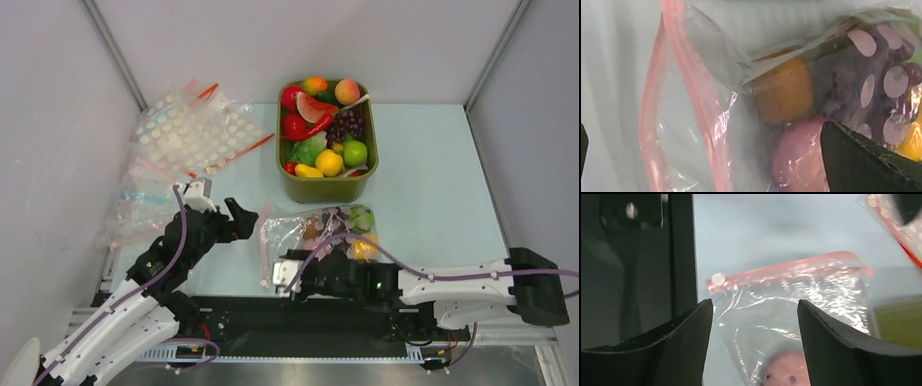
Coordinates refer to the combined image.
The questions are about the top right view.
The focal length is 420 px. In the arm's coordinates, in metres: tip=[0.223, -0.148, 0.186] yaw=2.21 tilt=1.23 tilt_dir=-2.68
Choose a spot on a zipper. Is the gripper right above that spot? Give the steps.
Zipper: at (718, 154)
Going straight down, the gripper lands at: (594, 164)
Error right in the image ≈ 0.055 m
Error up in the image ≈ 0.000 m
Image right, in the arm's axes = (cos(yaw), sin(yaw)) = (cos(2.21), sin(2.21)) = (-0.597, 0.803)
Image up, in the arm's axes = (-sin(yaw), cos(yaw)) = (-0.803, -0.597)
Move = error right × image right + error up × image up = 0.055 × (-0.597, 0.803) + 0.000 × (-0.803, -0.597) = (-0.033, 0.044) m
Goal = tip + move = (0.223, -0.148) + (-0.033, 0.044) = (0.190, -0.104) m
Length of the move = √((-0.033)² + 0.044²) = 0.055 m
Lined up (within 0.02 m)? 0.055 ≥ 0.02, so no
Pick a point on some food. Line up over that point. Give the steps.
Food: at (798, 163)
Going straight down, the gripper lands at: (594, 164)
Error right in the image ≈ 0.157 m
Error up in the image ≈ 0.003 m
Image right, in the arm's axes = (cos(yaw), sin(yaw)) = (cos(2.21), sin(2.21)) = (-0.597, 0.803)
Image up, in the arm's axes = (-sin(yaw), cos(yaw)) = (-0.803, -0.597)
Move = error right × image right + error up × image up = 0.157 × (-0.597, 0.803) + 0.003 × (-0.803, -0.597) = (-0.096, 0.124) m
Goal = tip + move = (0.223, -0.148) + (-0.096, 0.124) = (0.127, -0.024) m
Length of the move = √((-0.096)² + 0.124²) = 0.157 m
Lined up before moving (within 0.02 m)? 0.157 ≥ 0.02, so no
